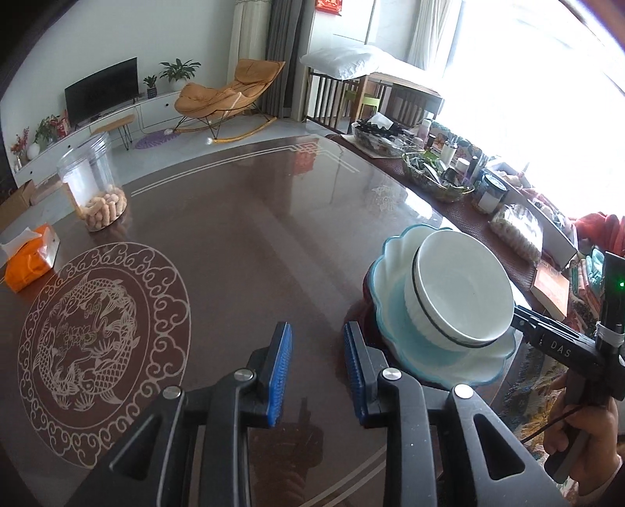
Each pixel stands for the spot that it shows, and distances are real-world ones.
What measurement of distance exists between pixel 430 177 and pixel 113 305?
0.764 meters

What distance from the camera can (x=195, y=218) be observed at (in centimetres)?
34.6

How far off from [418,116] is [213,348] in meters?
3.276

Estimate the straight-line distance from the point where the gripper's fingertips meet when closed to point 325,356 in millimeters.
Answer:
125

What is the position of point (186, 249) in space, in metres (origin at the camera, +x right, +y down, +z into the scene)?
(-0.182, -0.026, 0.303)

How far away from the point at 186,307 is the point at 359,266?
0.755 feet

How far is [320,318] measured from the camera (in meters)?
0.270

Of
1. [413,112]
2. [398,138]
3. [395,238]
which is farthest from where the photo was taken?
[413,112]

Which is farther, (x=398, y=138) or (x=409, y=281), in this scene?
(x=398, y=138)

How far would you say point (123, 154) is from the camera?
4.898 ft

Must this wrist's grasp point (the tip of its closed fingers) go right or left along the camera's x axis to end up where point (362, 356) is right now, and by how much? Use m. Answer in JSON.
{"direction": "right", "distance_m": 0.019}

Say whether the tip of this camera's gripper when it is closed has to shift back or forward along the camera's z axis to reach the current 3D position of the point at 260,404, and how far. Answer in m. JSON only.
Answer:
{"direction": "back", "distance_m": 0.064}

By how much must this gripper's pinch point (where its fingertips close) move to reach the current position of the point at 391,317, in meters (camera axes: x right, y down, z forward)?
(0.063, 0.006, 0.061)

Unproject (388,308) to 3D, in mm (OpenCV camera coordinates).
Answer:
(61, 34, 195)

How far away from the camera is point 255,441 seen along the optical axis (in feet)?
0.571

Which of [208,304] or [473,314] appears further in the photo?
[208,304]

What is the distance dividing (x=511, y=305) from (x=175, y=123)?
112.03 inches

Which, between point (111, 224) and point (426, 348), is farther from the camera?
point (111, 224)

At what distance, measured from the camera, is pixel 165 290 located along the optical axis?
0.259 m

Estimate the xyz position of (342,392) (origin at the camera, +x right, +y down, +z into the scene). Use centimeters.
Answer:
(2.6, 12.5, 21.8)

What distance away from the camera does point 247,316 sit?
257 mm

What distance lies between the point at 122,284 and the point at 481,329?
417 millimetres

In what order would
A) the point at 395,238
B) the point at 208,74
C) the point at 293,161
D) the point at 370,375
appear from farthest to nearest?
the point at 208,74
the point at 293,161
the point at 395,238
the point at 370,375

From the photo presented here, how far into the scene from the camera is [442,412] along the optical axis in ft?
0.210

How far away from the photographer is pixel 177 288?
263 mm

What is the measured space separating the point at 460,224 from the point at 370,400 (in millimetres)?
640

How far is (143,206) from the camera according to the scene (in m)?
0.351
